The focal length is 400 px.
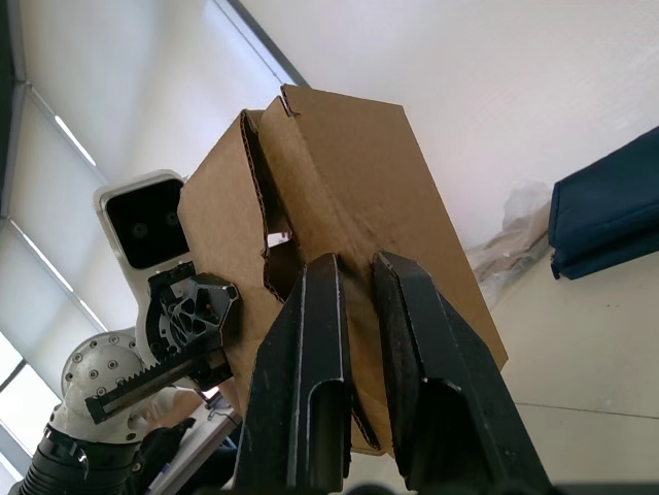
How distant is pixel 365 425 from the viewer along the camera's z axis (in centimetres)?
10.1

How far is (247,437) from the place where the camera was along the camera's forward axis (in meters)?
0.058

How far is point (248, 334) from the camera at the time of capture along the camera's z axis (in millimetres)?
147

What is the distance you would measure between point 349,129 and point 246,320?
2.93 inches

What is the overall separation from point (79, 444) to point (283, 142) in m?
0.266

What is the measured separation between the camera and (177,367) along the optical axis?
16.9 cm

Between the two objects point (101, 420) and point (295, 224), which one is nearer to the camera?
point (295, 224)

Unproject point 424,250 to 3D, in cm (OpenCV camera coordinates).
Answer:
(3.1, 0.2, 13.1)

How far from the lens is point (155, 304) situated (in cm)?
19.9

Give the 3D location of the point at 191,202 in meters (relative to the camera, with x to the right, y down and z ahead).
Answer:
(-0.058, -0.018, 0.169)

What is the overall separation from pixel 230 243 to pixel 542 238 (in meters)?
0.571

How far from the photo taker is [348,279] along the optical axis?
3.94 inches

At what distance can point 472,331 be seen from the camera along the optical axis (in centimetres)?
6.9

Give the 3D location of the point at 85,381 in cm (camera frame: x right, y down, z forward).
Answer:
(-15.7, 8.7, 25.7)

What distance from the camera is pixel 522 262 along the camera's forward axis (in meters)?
0.590

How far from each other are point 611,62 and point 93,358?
738mm

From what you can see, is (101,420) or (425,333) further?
(101,420)

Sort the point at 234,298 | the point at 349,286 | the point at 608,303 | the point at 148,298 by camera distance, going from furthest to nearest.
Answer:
the point at 608,303
the point at 148,298
the point at 234,298
the point at 349,286

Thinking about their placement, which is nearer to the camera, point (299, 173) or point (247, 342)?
point (299, 173)

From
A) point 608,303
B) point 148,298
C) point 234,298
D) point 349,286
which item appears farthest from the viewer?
point 608,303

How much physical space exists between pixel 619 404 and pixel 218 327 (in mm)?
304

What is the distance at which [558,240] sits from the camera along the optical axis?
48.8 cm

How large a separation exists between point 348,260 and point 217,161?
54 millimetres
